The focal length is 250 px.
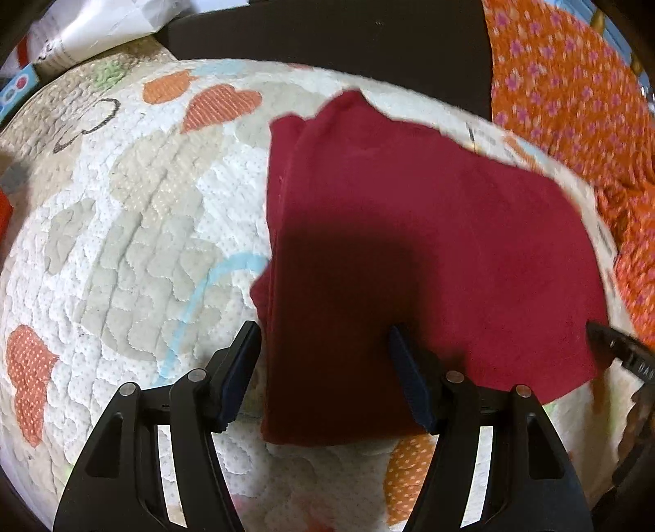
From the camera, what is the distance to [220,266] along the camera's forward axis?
14.5cm

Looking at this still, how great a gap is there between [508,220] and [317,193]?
0.158m

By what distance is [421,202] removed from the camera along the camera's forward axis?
0.472 ft

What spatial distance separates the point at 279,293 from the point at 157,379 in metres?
0.088

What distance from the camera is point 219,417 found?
61 millimetres

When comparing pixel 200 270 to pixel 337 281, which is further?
pixel 200 270

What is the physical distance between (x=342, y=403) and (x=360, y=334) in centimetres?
3.1

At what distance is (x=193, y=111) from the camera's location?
0.201 meters

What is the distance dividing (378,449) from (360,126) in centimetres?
21.0

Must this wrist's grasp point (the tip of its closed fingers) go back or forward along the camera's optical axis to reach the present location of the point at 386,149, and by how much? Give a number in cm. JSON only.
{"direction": "forward", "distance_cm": 2.9}

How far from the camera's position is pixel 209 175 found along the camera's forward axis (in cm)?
17.2

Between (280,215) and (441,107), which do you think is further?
(441,107)

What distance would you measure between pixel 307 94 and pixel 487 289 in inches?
10.42

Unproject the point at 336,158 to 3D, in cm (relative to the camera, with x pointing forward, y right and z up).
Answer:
(14.3, 0.7, 6.7)

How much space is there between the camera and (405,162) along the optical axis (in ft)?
0.518

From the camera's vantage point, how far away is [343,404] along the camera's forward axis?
0.095 m

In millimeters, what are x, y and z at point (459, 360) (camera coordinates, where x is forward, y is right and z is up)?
(115, 73, -49)

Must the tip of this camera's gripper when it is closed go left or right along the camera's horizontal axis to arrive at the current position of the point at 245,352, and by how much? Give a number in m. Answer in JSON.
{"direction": "left", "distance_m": 0.031}

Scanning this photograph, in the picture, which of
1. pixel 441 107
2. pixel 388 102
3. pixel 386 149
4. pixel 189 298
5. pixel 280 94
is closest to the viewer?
pixel 189 298

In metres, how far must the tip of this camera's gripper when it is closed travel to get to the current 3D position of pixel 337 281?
0.035

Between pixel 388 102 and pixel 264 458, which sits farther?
pixel 388 102

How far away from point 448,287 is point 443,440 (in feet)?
0.303

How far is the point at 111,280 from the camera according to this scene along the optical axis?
0.401ft

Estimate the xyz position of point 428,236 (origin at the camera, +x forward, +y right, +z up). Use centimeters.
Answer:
(13.4, 5.9, 1.8)

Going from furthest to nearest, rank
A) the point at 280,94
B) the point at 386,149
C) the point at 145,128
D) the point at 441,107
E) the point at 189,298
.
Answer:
the point at 441,107 → the point at 280,94 → the point at 145,128 → the point at 386,149 → the point at 189,298

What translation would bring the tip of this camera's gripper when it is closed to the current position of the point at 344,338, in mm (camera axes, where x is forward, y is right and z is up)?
(-26, 9, 5)

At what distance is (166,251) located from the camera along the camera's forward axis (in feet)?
0.463
